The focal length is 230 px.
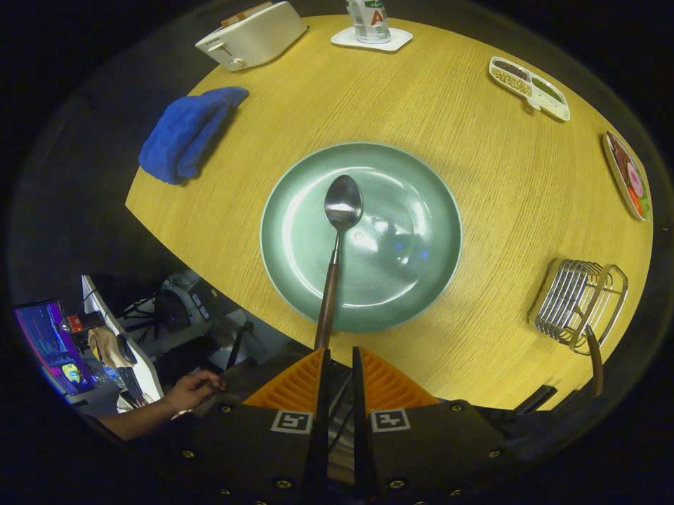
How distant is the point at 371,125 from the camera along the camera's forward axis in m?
0.24

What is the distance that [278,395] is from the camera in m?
0.08

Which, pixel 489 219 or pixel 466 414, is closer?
pixel 466 414

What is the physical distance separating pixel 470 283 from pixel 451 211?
0.09m

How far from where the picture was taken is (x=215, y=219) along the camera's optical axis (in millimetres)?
288

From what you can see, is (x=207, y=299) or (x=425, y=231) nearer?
(x=425, y=231)

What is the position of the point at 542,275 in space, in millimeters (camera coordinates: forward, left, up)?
(195, -247, -28)

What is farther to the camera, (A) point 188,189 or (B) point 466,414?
(A) point 188,189

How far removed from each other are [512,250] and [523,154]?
0.15 m

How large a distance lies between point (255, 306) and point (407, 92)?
1.263ft

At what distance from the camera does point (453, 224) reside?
199 millimetres

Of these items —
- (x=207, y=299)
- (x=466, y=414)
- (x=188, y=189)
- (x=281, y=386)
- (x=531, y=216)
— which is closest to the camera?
(x=466, y=414)

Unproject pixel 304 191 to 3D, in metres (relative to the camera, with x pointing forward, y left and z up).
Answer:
(0.242, 0.036, 0.077)

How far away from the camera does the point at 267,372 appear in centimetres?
43.0

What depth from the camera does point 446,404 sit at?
0.06 metres

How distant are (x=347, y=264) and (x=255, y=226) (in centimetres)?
12.9

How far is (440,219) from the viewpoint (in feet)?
0.70

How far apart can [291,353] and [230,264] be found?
0.39 m

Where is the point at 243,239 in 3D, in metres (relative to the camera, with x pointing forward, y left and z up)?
(0.278, 0.120, 0.020)

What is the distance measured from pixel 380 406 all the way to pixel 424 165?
224mm

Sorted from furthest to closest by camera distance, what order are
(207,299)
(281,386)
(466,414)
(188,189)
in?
(207,299) → (188,189) → (281,386) → (466,414)

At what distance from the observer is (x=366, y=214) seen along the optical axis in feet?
0.77

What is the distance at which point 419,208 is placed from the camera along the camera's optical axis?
222 mm
